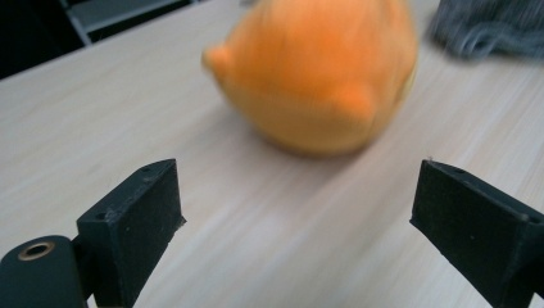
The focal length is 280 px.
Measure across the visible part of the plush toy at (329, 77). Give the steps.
True size: about 12.5 cm
Edge pixels: (214, 77), (412, 77)
Apparent size = 412 - 214 = 198 px
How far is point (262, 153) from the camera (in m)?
0.215
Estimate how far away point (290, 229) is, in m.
0.170
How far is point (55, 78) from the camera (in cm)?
34.0
